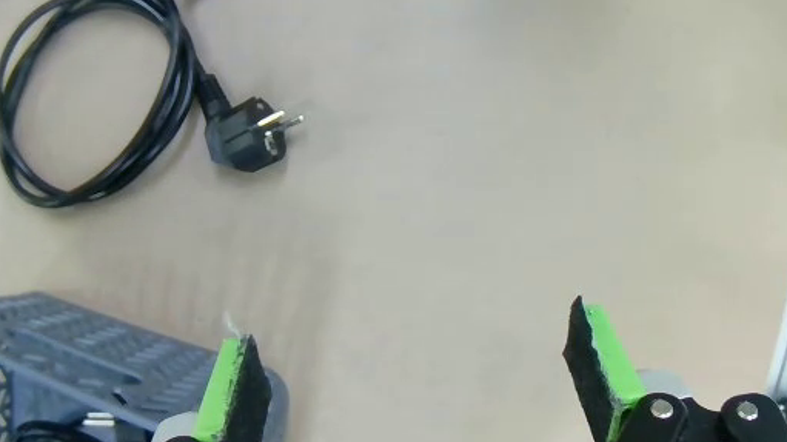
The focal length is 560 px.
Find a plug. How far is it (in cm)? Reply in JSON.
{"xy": [245, 134], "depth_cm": 28.2}
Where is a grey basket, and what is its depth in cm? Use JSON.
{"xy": [71, 356], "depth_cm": 22.2}
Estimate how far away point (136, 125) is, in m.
0.31
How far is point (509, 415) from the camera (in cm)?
31.7
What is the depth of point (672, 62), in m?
0.32
